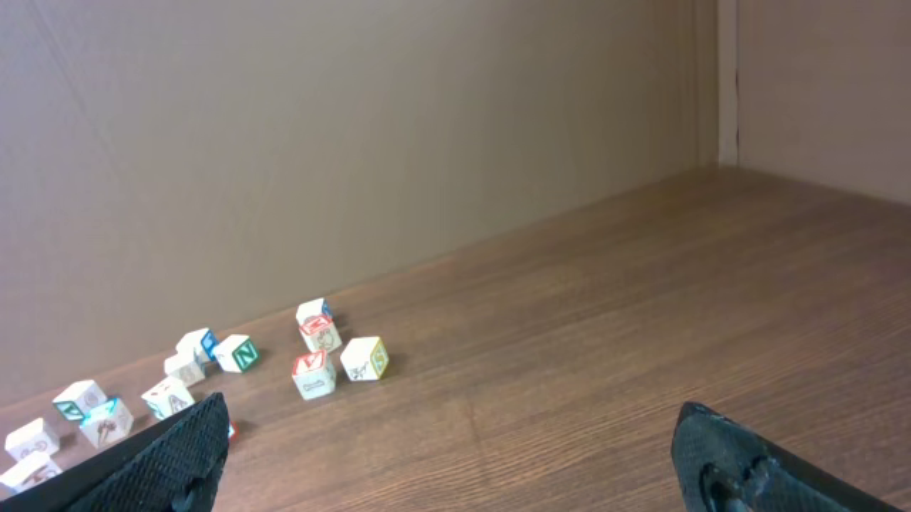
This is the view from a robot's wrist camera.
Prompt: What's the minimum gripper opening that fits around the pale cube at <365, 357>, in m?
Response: Approx. 0.044 metres

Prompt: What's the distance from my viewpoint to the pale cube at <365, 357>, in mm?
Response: Approx. 424 millimetres

